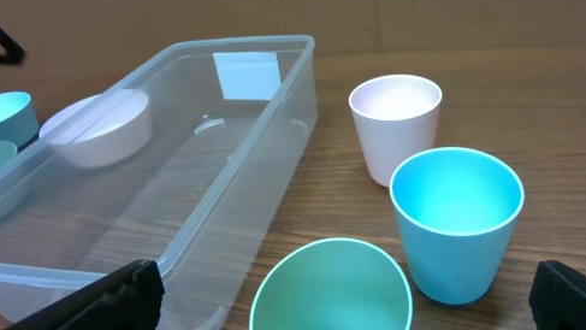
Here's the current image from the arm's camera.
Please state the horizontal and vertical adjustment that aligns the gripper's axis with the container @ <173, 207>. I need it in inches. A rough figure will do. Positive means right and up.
[-6, -6]

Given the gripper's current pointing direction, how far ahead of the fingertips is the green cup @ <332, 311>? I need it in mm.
96

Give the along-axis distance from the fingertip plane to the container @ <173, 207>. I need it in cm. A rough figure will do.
24

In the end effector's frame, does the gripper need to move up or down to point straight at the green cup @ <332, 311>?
down

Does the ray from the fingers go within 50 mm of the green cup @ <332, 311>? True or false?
false

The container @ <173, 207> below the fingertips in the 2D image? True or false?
false

